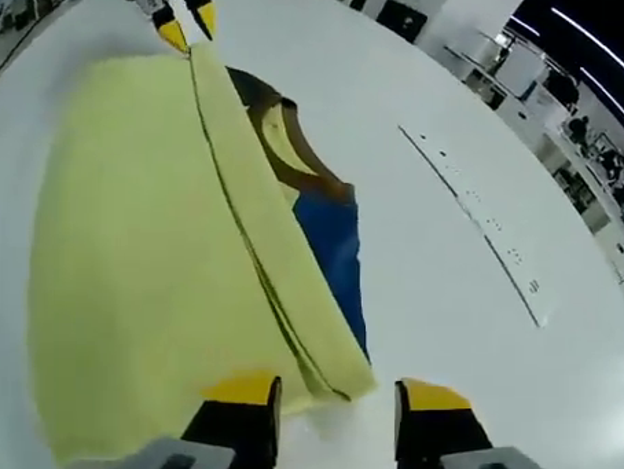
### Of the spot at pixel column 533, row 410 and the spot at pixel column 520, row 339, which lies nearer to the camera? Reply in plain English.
Between the spot at pixel column 533, row 410 and the spot at pixel column 520, row 339, the one closer to the camera is the spot at pixel column 533, row 410.

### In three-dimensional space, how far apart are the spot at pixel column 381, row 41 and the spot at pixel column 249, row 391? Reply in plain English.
The distance of the spot at pixel column 381, row 41 from the spot at pixel column 249, row 391 is about 34.2 inches.

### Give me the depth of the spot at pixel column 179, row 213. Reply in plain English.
The spot at pixel column 179, row 213 sits 5.9 inches from the camera.

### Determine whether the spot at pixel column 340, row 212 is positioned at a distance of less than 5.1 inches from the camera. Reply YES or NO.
NO

